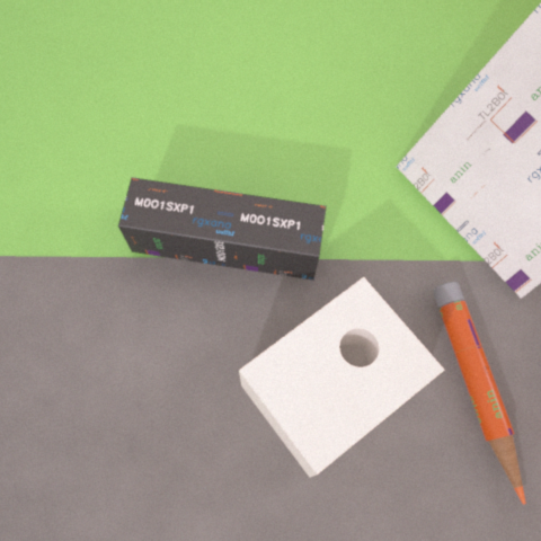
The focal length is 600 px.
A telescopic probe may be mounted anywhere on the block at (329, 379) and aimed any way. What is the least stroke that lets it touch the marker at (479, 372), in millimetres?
Roughly 26 millimeters.
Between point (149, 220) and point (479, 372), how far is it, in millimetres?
Roughly 232 millimeters.
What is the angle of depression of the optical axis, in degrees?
Roughly 69°.
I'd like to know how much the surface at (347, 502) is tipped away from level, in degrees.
Roughly 0°.
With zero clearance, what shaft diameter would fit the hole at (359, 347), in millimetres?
Roughly 23 millimeters.
